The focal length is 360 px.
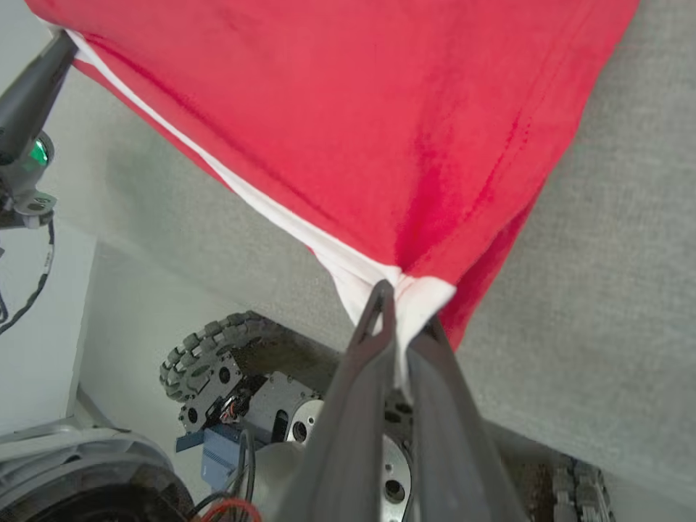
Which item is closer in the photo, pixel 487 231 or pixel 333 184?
pixel 487 231

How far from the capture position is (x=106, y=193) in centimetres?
30.2

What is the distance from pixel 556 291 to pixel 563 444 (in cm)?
6.0

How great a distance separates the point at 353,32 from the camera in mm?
157

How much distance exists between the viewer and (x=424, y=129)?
138 millimetres

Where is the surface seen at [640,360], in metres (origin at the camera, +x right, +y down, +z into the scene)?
(0.101, 0.035, 0.112)

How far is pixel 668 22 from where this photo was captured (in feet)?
0.335

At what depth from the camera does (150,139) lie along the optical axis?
259 mm

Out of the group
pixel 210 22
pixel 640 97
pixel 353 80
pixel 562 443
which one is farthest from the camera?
pixel 210 22

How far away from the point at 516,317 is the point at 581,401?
0.125 ft

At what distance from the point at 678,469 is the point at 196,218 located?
0.267m

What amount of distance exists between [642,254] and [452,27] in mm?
110

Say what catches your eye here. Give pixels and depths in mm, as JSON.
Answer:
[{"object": "garment", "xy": [356, 109], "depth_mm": 154}]

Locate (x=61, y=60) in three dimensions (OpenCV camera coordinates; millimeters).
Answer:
(-177, -125, 230)

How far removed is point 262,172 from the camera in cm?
16.7

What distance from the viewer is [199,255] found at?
0.241 metres

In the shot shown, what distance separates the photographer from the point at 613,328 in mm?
116

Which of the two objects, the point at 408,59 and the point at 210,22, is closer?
the point at 408,59
